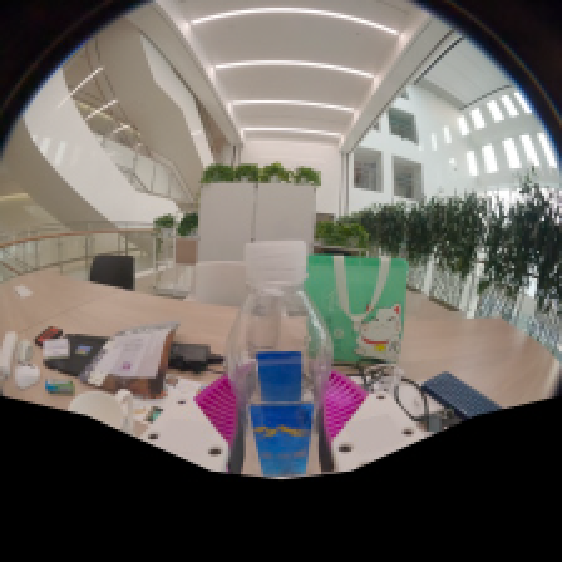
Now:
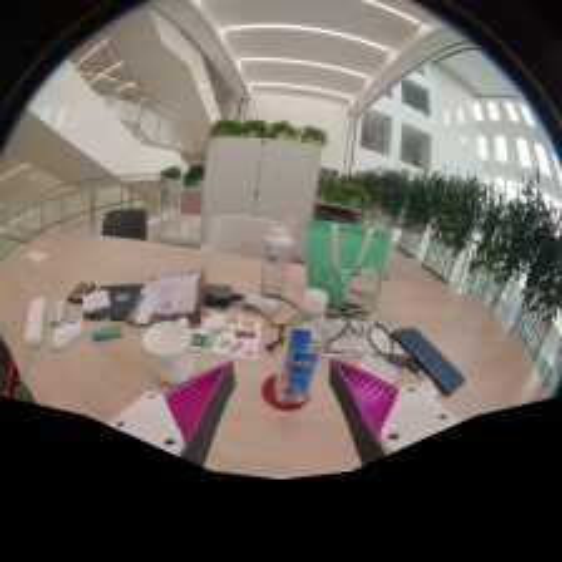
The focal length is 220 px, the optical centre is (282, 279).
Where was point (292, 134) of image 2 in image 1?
[284, 176]
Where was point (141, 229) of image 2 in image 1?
[129, 277]
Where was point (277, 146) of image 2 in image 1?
[270, 189]
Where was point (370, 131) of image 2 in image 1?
[362, 169]
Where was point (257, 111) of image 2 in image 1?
[250, 158]
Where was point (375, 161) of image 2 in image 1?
[369, 199]
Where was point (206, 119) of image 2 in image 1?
[201, 167]
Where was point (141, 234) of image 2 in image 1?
[129, 283]
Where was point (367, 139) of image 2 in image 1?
[360, 178]
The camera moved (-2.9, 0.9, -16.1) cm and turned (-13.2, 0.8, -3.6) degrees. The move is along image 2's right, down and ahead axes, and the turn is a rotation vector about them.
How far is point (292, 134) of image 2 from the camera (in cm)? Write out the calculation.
Same point in image 1: (284, 176)
Lens distortion: too large to triangulate
Depth by eye ≈ 246.1 cm
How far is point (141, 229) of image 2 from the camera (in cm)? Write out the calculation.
Same point in image 1: (129, 277)
Lens distortion: too large to triangulate
Depth by eye ≈ 136.7 cm
